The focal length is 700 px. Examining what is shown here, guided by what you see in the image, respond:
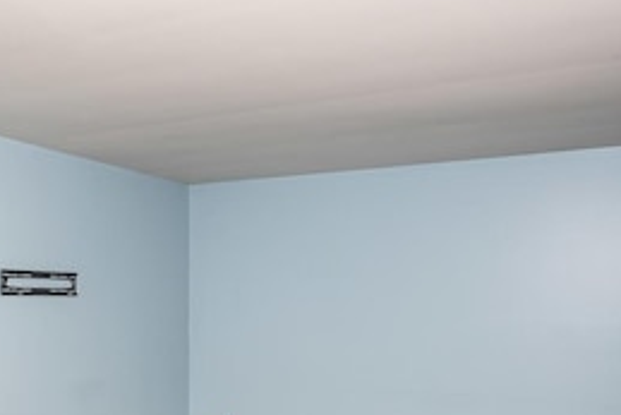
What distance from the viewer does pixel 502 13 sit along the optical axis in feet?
8.68

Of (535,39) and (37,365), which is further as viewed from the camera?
(37,365)

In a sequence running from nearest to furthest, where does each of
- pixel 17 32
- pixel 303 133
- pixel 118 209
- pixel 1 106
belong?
pixel 17 32 < pixel 1 106 < pixel 303 133 < pixel 118 209

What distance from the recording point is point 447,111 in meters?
3.94

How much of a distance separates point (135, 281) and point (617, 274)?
3483 mm

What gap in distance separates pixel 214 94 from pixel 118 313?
239cm

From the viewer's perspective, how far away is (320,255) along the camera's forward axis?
5690mm

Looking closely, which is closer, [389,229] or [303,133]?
[303,133]

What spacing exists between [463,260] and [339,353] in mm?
1216

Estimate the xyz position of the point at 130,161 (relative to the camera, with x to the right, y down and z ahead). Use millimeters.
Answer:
(-1357, -325, 5157)

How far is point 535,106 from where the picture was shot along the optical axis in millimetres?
3890

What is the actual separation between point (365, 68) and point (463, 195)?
7.72ft

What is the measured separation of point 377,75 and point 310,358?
2986 mm

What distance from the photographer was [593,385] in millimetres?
4806

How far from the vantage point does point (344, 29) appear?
2.75 metres

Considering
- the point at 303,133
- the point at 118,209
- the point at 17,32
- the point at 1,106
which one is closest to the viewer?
the point at 17,32

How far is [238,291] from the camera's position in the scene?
5955 mm

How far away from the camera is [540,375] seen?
494cm

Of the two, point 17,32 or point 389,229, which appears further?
point 389,229

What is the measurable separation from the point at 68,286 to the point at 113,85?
1.94m

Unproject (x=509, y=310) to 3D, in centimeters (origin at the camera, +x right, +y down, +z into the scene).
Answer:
(139, 76, 509)

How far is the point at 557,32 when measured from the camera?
9.34 ft

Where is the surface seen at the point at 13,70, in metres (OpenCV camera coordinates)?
(-1.33, -0.60, 3.08)
